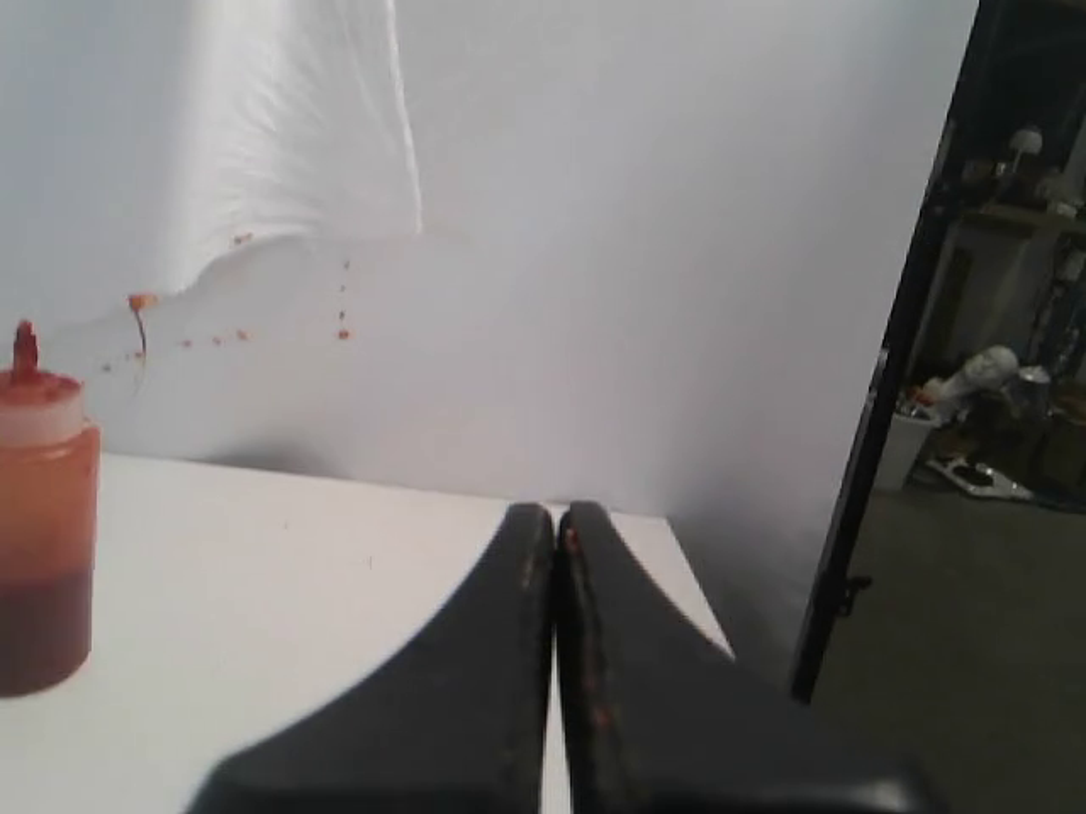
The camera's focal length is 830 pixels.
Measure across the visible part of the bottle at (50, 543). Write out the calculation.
True span ≈ 17.8 cm
Endpoints: (50, 373), (50, 685)
Span in the image = 685 − 373 = 312 px
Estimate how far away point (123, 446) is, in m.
0.743
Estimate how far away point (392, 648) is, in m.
0.564
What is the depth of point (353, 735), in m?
0.061
